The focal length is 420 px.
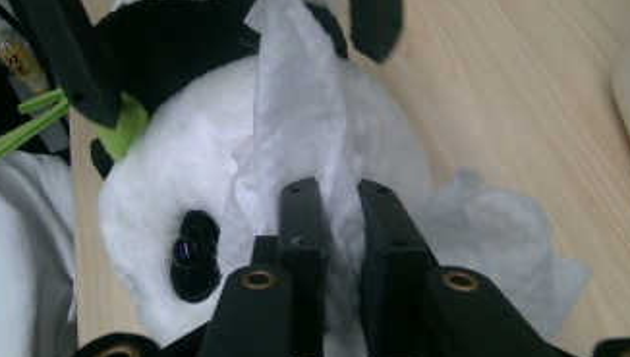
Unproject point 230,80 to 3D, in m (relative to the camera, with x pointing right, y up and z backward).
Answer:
(-0.025, 0.029, -0.124)

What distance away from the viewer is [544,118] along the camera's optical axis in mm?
263

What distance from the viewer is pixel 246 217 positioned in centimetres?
8.6

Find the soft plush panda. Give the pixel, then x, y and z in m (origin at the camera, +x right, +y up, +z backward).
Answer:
[172, 190], at (-0.041, -0.003, -0.120)

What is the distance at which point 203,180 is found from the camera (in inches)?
4.47

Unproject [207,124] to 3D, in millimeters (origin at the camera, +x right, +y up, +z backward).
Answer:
(-30, 15, -116)

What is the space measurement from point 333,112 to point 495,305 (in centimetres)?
4.6

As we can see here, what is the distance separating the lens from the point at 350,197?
3.31 inches

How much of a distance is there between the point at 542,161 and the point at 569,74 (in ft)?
0.234

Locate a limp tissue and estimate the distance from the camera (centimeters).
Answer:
[298, 95], 8.4 centimeters

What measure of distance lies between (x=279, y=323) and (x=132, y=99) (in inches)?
4.00

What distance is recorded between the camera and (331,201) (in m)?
0.084

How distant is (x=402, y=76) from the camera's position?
285 mm

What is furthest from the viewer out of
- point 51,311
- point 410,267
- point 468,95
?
point 51,311

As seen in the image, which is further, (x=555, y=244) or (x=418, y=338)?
(x=555, y=244)

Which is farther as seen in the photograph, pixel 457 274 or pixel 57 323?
pixel 57 323

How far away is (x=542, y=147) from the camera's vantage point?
0.254m

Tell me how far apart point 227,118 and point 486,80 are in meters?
0.220

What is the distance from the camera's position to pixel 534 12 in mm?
305
